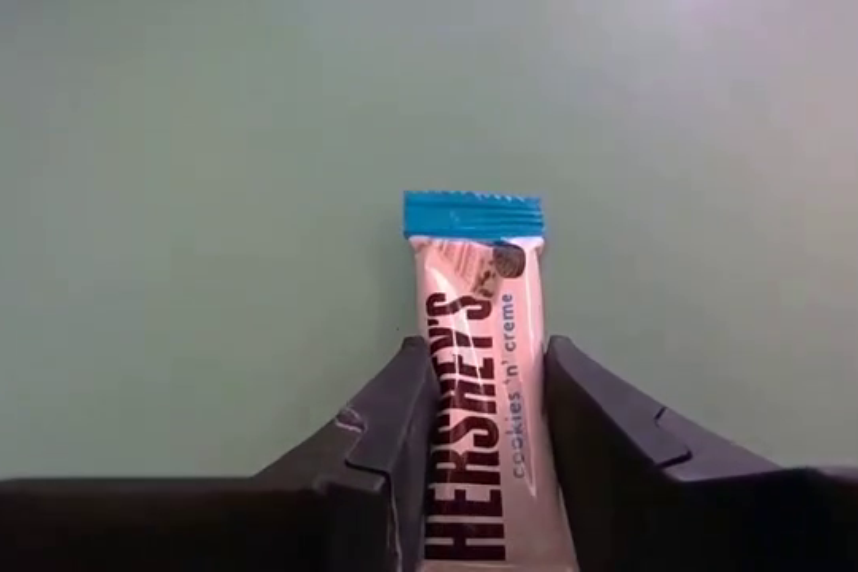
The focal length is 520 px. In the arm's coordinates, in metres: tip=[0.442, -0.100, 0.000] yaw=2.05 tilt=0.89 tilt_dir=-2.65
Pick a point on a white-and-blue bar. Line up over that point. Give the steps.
White-and-blue bar: at (482, 382)
Spot straight below the gripper: (498, 373)
Gap right in the image ≈ -0.004 m
Gap up in the image ≈ -0.005 m
Image right, in the arm's axes = (cos(yaw), sin(yaw)) = (cos(2.05), sin(2.05)) = (-0.461, 0.887)
Image up, in the arm's axes = (-sin(yaw), cos(yaw)) = (-0.887, -0.461)
Move = gap right · image right + gap up · image up = -0.004 · (-0.461, 0.887) + (-0.005) · (-0.887, -0.461) = (0.006, -0.001) m
Target = tip + move = (0.442, -0.100) + (0.006, -0.001) = (0.448, -0.101) m
Distance to move = √(0.006² + (-0.001)²) = 0.006 m
Lined up already (within 0.02 m)? 0.006 < 0.02, so yes
